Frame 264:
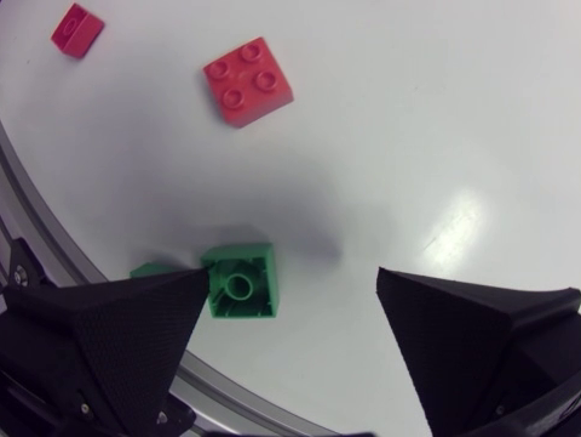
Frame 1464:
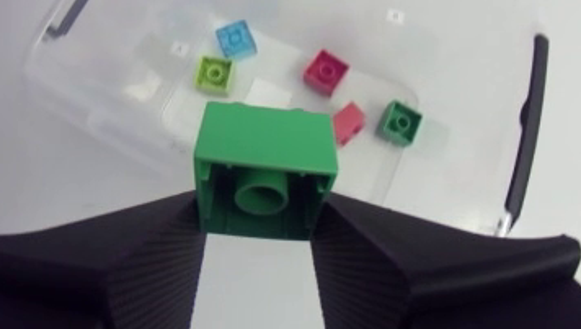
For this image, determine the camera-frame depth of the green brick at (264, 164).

85 mm.

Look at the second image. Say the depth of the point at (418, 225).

67 mm.

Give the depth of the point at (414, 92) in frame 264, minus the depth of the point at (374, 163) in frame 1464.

-222 mm.

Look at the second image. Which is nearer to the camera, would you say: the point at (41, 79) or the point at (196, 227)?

The point at (196, 227).

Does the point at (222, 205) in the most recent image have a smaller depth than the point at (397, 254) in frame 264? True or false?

True.

